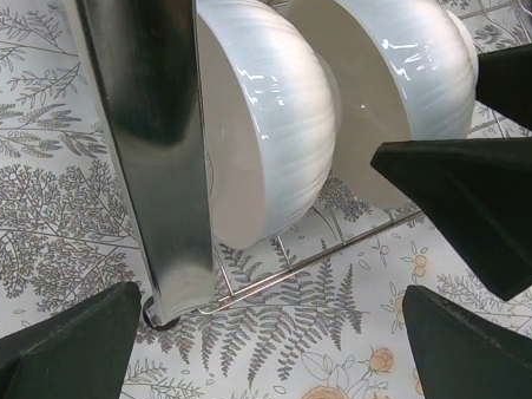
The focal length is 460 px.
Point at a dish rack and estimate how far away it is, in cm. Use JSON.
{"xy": [194, 272], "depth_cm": 14.2}
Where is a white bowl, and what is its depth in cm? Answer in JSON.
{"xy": [269, 126], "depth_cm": 16.8}
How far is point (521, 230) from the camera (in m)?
0.171
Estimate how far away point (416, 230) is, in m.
0.353
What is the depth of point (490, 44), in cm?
40.8
